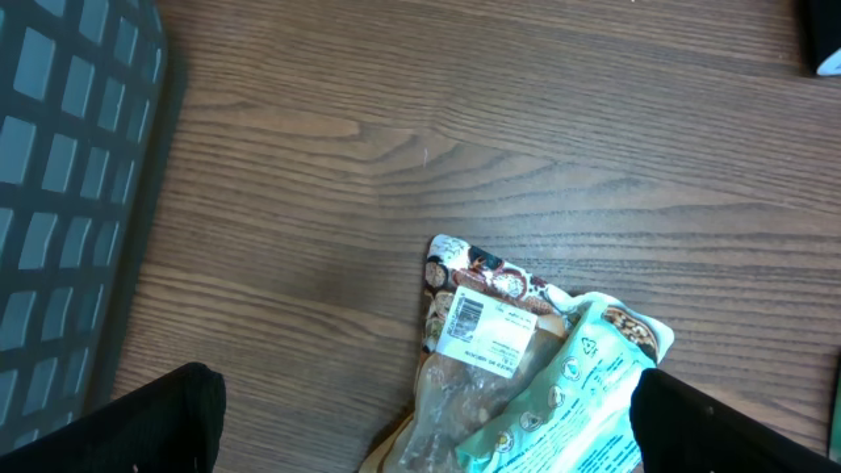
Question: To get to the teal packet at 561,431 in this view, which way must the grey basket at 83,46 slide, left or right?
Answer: Right

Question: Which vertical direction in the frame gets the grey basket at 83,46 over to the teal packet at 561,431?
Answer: Down

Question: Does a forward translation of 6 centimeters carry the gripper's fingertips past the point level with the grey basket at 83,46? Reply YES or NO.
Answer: NO

